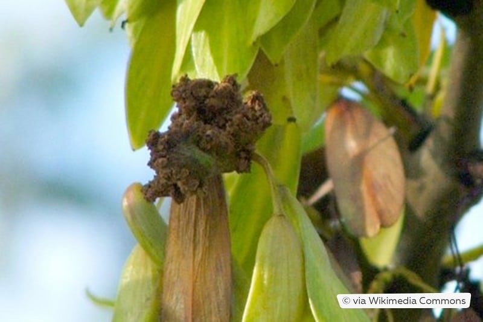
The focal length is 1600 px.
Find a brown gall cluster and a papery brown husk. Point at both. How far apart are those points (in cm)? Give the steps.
Brown gall cluster: pixel (204, 136), depth ≈ 18.9 cm
Papery brown husk: pixel (198, 258), depth ≈ 19.1 cm
Gap in the image plane ≈ 1.5 cm
Depth gap = 19.1 − 18.9 = 0.2 cm
Straight-line distance = √(gap in the image plane² + depth gap²) = √(1.5² + 0.2²) = 1.5 cm
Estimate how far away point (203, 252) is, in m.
0.191
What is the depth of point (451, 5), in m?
0.235
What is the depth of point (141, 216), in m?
0.197
